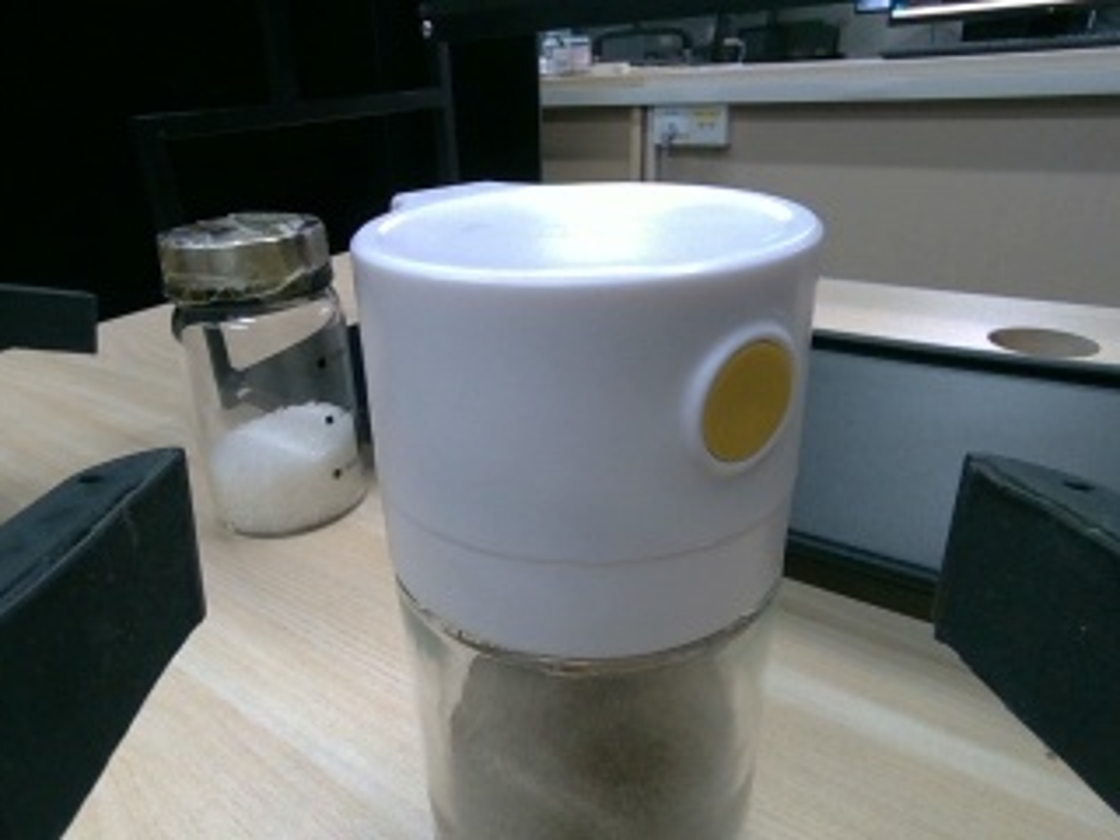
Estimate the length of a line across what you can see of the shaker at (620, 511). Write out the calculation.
Physical size ≈ 5.5 cm
Edge pixels: (386, 511), (789, 511)
Size in the image = 789 − 386 = 403 px
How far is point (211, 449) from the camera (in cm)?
29.9
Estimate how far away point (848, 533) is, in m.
0.256
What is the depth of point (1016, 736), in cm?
19.1
